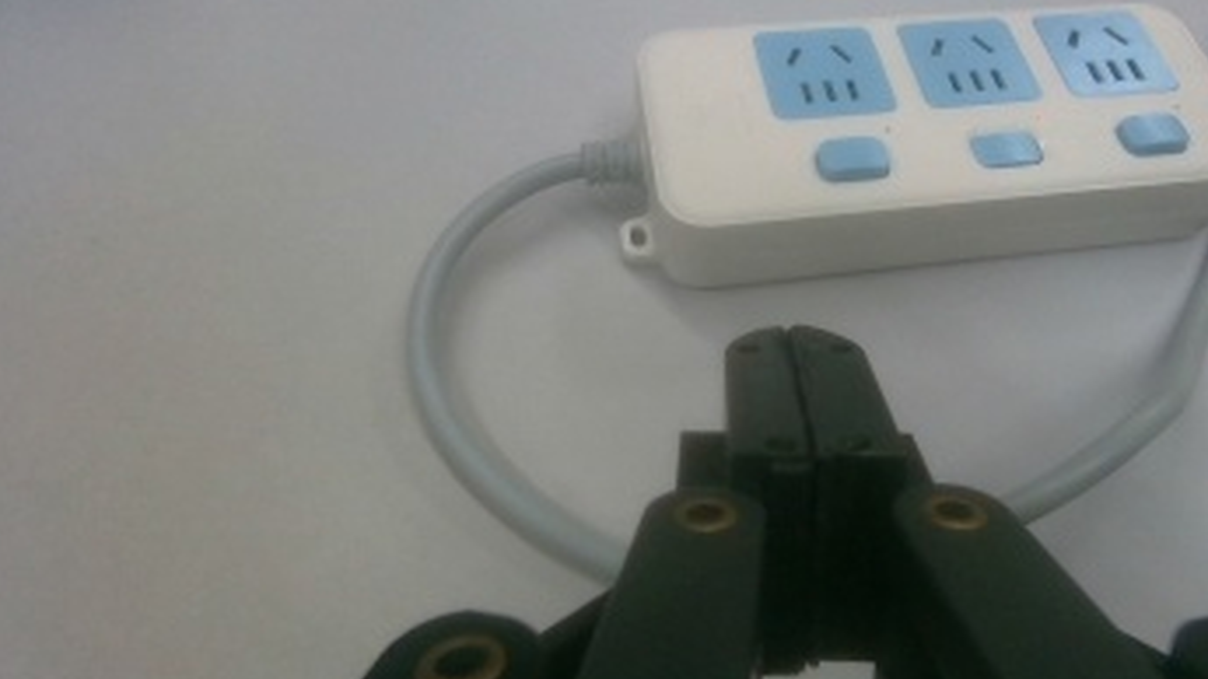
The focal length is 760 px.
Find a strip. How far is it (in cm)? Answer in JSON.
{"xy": [943, 138], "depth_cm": 19.9}
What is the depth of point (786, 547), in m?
0.081
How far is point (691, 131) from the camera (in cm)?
19.5
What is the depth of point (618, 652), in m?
0.055
